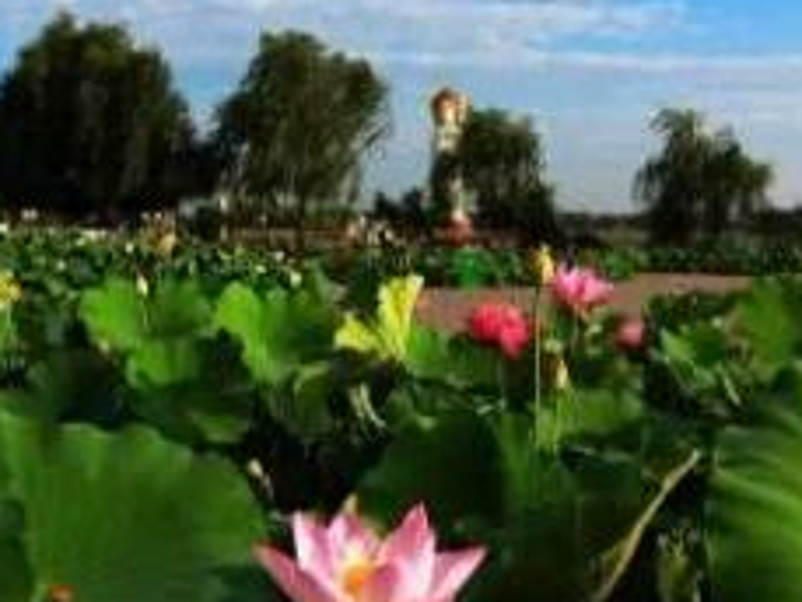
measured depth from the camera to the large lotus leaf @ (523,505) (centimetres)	398.1
